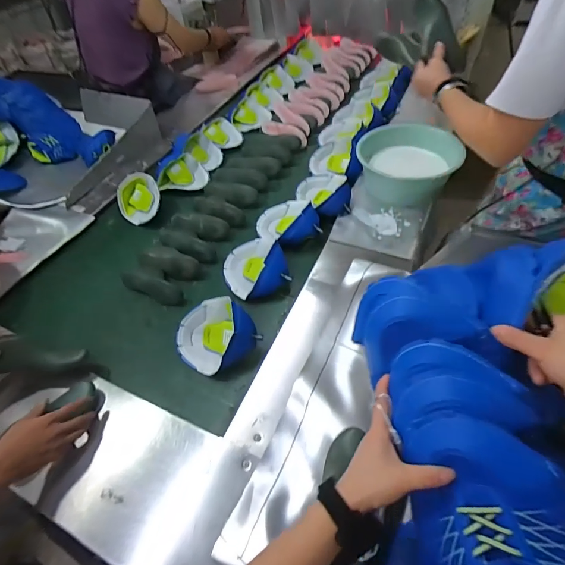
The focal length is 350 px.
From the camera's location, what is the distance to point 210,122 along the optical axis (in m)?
1.41

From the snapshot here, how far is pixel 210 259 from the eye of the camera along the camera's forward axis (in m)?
1.02

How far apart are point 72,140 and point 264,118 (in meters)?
0.77

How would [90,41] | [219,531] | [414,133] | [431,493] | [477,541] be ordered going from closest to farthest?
[477,541] → [431,493] → [219,531] → [414,133] → [90,41]

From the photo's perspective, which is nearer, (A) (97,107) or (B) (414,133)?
(B) (414,133)

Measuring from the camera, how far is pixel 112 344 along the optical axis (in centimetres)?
83.9

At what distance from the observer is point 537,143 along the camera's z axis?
664 millimetres

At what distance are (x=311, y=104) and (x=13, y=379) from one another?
4.722 feet

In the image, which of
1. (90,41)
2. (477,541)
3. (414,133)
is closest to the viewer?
(477,541)

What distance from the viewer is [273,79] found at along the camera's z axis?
1.67 metres

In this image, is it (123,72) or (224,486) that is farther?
(123,72)

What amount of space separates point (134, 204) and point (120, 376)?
62.0 centimetres

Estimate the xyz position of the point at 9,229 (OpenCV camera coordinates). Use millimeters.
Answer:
(-840, -162, 1068)

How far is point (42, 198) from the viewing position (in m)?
1.26

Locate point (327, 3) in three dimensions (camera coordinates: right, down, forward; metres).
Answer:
(0.234, -1.449, 1.807)

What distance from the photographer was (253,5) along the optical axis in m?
1.93

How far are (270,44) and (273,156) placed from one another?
118.3 cm

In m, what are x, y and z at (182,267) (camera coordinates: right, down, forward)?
(-0.282, -0.043, 0.978)

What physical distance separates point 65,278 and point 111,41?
93.1 centimetres

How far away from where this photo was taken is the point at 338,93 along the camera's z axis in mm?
1570

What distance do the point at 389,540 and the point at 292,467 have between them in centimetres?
19.6

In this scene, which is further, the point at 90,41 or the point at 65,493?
the point at 90,41

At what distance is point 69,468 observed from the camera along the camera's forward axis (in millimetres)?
685
